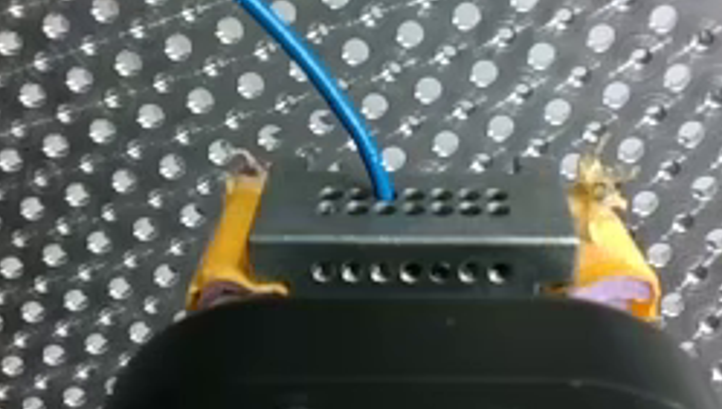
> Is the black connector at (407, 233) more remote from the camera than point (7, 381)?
no
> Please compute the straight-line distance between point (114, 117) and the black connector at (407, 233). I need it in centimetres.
~23.4 cm
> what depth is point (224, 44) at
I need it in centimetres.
~30.5 cm
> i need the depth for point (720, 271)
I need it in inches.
~11.8 in
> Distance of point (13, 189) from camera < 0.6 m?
yes
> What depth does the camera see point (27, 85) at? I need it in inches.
~12.8 in
